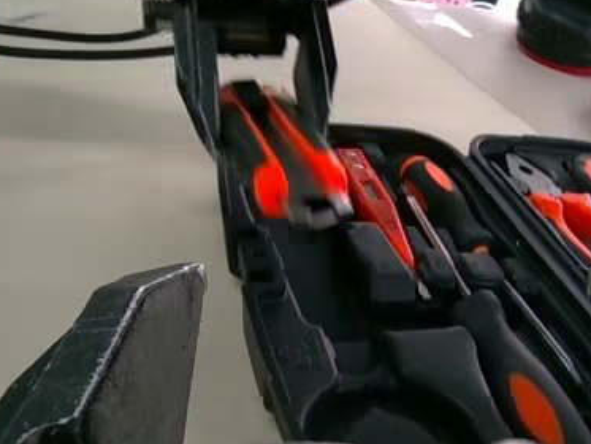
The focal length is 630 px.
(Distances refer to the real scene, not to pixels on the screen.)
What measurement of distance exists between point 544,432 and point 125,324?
17.4cm

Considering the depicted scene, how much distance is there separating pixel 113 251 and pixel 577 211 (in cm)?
23.7

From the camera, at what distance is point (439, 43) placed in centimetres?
64.4

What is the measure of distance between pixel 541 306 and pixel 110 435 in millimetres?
238

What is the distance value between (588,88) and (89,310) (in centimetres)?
63.5

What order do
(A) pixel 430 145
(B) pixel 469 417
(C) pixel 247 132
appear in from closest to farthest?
(B) pixel 469 417 → (C) pixel 247 132 → (A) pixel 430 145

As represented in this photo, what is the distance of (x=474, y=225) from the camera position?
0.301m

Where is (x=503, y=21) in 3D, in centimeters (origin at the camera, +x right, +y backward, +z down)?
(26.2, -78.3, -25.3)

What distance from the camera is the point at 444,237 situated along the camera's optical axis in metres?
0.299

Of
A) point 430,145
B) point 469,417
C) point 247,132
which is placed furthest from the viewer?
point 430,145

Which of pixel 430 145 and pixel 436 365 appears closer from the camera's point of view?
pixel 436 365

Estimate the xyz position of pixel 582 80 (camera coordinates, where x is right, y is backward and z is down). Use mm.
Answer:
(296, -631, -147)

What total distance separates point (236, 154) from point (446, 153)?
14.9 cm

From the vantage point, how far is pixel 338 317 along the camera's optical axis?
0.253 m

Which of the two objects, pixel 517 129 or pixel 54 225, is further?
pixel 517 129

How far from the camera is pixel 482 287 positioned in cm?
26.5

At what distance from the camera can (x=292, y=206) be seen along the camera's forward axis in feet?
0.789

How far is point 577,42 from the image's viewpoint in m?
0.628

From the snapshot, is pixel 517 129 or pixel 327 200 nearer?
pixel 327 200

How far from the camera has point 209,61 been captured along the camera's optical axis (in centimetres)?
26.9

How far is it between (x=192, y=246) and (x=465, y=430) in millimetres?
146

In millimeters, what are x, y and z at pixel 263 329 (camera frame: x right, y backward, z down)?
(-11, -223, 38)

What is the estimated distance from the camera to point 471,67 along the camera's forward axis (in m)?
0.591
